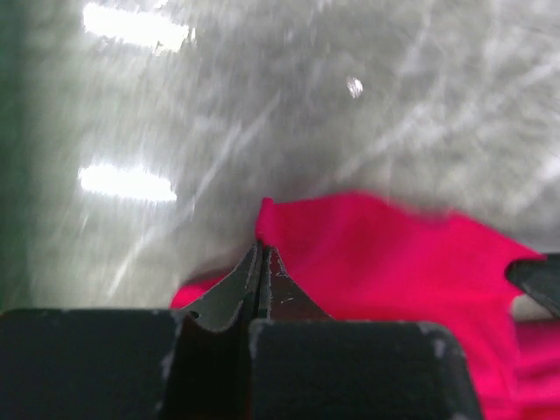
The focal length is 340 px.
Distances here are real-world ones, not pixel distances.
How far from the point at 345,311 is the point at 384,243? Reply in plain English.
Taking depth into account, the point at 384,243 and the point at 345,311 are 4.6 cm apart.

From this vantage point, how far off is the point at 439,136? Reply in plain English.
Looking through the camera, the point at 439,136 is about 16.9 cm away.

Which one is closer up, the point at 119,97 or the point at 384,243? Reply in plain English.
Of the point at 119,97 and the point at 384,243, the camera is closer to the point at 119,97.

